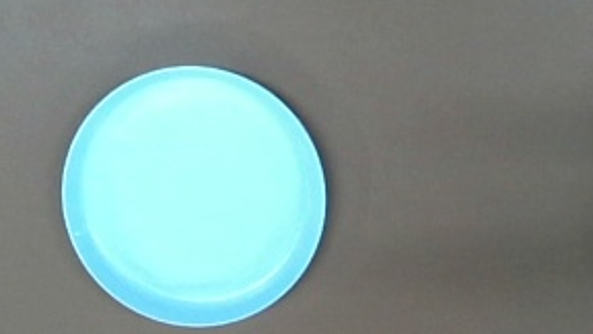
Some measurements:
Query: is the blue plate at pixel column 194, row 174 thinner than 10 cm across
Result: nope
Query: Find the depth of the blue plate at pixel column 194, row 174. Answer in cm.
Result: 57.3 cm
